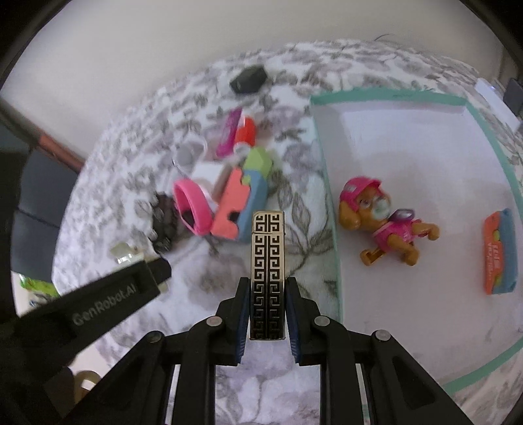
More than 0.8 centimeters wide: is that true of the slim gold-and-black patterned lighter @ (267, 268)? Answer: yes
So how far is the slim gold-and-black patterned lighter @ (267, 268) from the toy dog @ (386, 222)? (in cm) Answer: around 9.1 centimeters
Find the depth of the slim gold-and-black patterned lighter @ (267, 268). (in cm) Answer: around 11.9 centimeters
